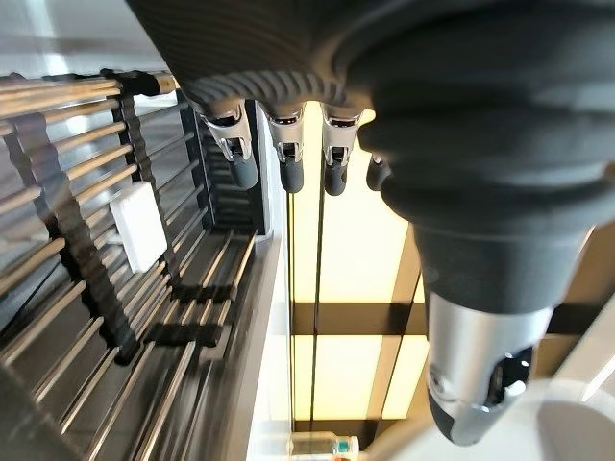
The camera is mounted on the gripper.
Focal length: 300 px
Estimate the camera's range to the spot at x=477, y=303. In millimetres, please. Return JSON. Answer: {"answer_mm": 64}
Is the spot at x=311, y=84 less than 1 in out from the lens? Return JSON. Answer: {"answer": false}
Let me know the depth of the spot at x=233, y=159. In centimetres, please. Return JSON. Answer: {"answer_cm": 16.6}
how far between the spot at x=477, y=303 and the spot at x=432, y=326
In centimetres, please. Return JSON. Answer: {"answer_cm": 1.6}
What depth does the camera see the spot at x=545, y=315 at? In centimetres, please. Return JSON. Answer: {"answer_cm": 6.3}
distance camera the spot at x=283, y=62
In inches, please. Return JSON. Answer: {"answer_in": 2.8}
